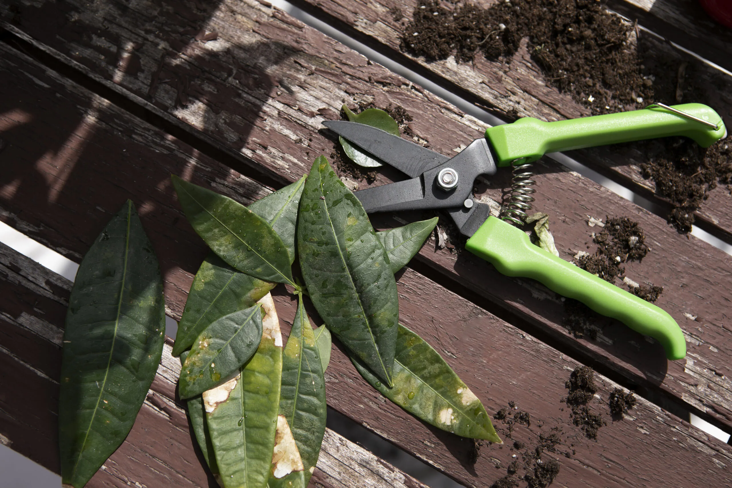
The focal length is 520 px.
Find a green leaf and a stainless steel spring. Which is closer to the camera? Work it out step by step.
Green leaf: pixel (348, 270), depth ≈ 23.5 cm
Stainless steel spring: pixel (519, 194), depth ≈ 25.8 cm
Depths: 23.5 < 25.8
Closer to the camera: green leaf
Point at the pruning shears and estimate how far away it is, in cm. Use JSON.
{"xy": [519, 156], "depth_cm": 24.8}
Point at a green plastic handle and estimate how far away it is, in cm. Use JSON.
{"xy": [602, 131], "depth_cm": 24.8}
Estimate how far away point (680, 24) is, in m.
0.275
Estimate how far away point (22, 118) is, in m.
0.257
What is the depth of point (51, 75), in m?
0.261
